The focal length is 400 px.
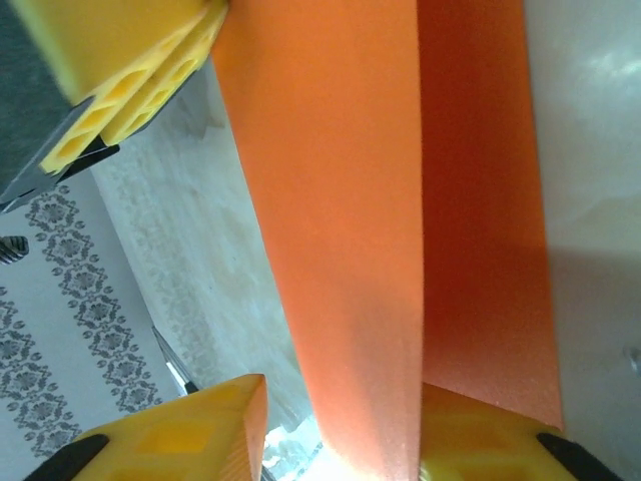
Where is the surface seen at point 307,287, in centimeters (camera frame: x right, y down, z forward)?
(-0.4, 1.3, 12.2)

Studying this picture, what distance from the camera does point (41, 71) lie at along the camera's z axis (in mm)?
75

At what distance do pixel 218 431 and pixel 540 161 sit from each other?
6.7cm

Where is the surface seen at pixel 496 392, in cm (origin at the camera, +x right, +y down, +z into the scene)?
(3.6, 3.1, 8.1)

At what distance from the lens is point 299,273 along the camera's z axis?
0.123 meters

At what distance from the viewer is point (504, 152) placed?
0.201 feet

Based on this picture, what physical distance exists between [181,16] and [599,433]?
115mm

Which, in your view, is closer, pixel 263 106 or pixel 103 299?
pixel 263 106

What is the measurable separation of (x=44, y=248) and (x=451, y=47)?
0.705 metres

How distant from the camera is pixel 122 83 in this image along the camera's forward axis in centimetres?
9.2

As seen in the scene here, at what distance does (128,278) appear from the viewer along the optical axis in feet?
2.224

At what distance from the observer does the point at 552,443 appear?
0.061 meters

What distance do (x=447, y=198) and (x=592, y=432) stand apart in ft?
0.156

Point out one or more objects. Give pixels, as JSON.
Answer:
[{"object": "paper", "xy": [341, 199]}]

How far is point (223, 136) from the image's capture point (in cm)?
14.6

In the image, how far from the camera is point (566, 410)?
0.070m

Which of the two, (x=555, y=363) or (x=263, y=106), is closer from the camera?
(x=555, y=363)

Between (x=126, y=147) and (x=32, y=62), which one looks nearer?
(x=32, y=62)
